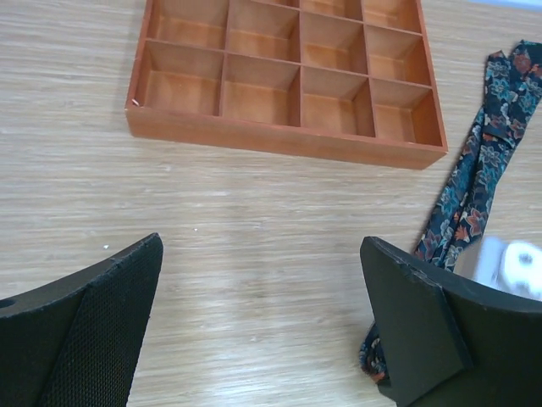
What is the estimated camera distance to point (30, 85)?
0.343 meters

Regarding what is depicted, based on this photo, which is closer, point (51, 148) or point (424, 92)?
point (51, 148)

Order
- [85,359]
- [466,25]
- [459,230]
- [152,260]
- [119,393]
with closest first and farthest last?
[85,359] < [119,393] < [152,260] < [459,230] < [466,25]

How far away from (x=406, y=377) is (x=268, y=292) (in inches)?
8.80

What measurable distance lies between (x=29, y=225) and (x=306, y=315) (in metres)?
0.269

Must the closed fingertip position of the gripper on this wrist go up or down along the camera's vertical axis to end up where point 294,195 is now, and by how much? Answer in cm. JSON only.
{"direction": "up", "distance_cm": 2.9}

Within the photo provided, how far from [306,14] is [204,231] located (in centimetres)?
28.9

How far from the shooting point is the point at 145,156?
0.343m

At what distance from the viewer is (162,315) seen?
296 millimetres

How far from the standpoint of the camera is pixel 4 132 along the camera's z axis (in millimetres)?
321

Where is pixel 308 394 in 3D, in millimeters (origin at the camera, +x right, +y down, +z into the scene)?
(33, 172, 299)

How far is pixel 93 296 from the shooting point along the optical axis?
89 mm

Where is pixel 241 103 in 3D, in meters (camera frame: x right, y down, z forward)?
(-0.035, -0.118, 0.386)

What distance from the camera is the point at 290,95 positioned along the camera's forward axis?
1.296ft

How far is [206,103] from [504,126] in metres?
0.405

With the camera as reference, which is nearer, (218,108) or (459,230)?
(218,108)

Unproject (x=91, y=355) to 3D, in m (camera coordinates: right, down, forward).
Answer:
(-0.049, 0.040, 0.088)

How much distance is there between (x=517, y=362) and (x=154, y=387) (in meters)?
0.287

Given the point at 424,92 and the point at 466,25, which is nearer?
the point at 424,92

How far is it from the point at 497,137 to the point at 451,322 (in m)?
0.466

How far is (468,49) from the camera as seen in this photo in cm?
51.8

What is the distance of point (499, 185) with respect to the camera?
1.427ft

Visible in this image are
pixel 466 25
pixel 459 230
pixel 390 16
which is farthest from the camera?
pixel 466 25

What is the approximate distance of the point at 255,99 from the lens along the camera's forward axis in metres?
0.392

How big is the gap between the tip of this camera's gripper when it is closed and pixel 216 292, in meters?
0.182

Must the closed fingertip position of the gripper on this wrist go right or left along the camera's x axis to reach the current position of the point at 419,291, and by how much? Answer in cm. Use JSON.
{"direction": "right", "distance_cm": 4.7}

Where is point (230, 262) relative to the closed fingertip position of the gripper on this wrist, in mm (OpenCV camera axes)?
(-37, 37, 176)
